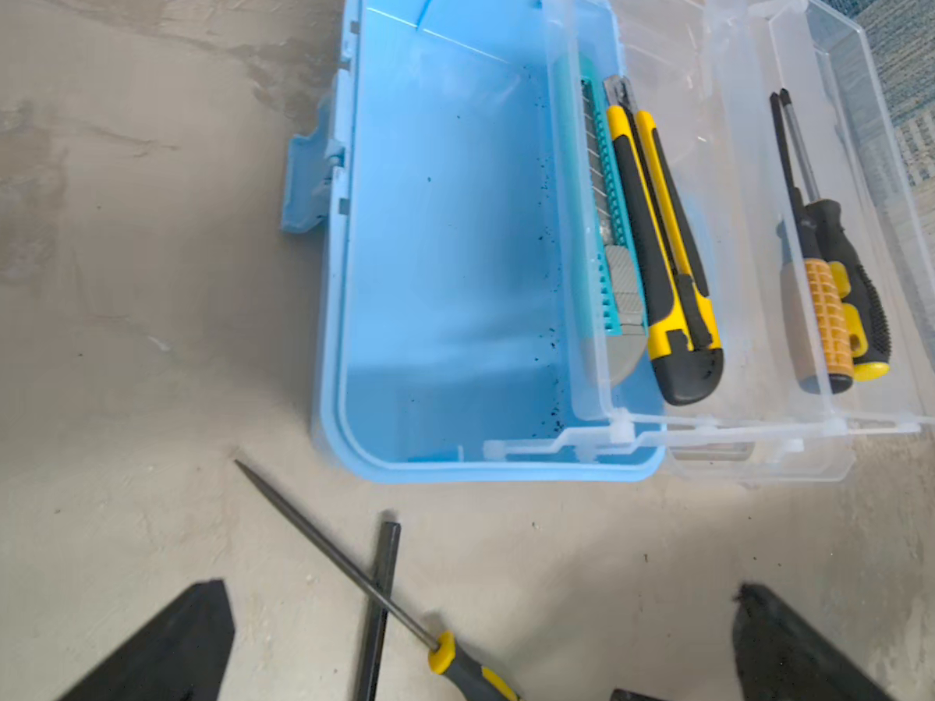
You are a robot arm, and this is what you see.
### In order to align with the blue box at column 449, row 253, should the arm translate left or right?
A: right B: left
B

